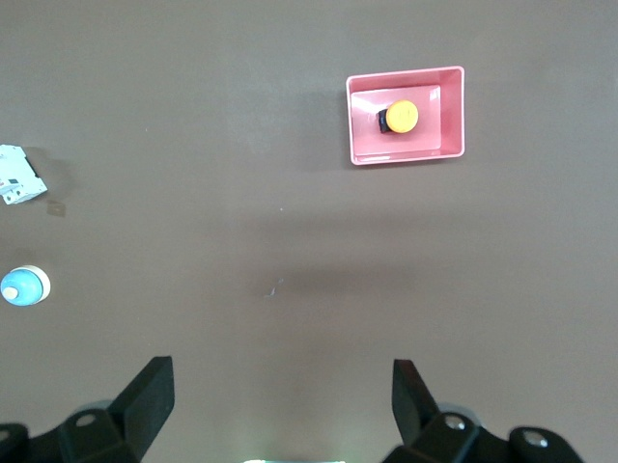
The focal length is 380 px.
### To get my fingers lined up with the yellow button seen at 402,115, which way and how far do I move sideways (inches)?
right 4.9 in

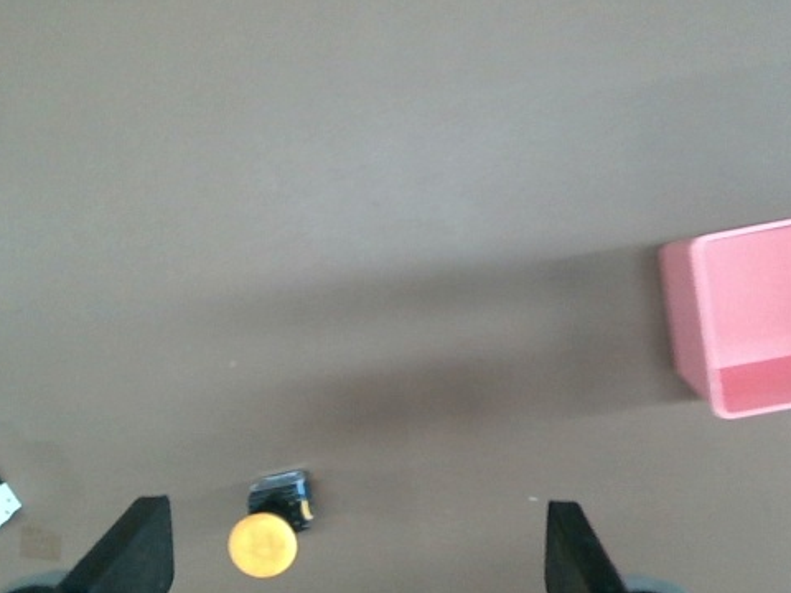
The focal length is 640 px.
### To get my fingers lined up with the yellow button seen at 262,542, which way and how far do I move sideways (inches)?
left 2.8 in

